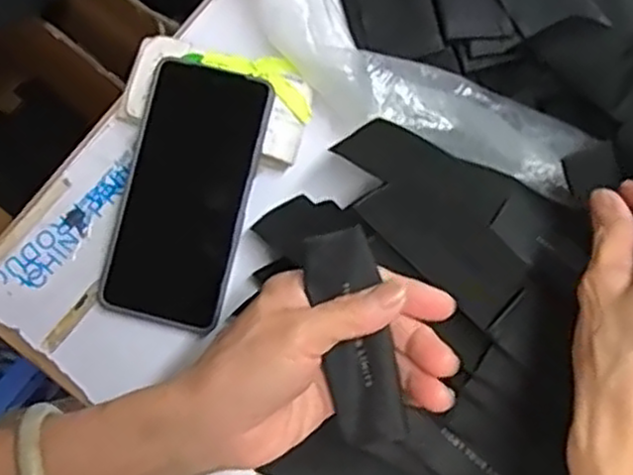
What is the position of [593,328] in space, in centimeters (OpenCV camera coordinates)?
(12.3, 4.1, 32.7)

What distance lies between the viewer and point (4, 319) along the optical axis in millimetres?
455

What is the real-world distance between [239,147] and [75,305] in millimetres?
148

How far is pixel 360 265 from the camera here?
1.148 feet

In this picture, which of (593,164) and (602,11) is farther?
(602,11)

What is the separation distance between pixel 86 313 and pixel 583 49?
0.352 meters

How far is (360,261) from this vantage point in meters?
0.349

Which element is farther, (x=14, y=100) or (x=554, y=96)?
(x=14, y=100)

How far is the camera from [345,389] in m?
0.354

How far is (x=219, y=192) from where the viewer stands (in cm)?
46.9

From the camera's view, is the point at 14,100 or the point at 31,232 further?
the point at 14,100

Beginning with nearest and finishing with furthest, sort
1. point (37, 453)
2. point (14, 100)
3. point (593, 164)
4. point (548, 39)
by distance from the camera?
point (37, 453) < point (593, 164) < point (548, 39) < point (14, 100)

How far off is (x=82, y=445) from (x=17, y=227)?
0.632 ft

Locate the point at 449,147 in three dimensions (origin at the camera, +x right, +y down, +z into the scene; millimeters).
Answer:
(81, -55, 447)

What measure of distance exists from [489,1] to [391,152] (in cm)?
14.0

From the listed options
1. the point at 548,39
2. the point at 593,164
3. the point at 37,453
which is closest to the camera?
the point at 37,453

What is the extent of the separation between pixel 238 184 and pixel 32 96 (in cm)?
83.2

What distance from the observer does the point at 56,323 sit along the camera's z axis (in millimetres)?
456

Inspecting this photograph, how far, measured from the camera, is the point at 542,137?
46.9 cm

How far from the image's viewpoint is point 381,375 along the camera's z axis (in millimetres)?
353

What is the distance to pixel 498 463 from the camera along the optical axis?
0.426m

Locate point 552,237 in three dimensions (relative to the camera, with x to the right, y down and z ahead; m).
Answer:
(0.135, 0.000, 0.422)

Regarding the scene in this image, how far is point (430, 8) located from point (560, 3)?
8.5 centimetres
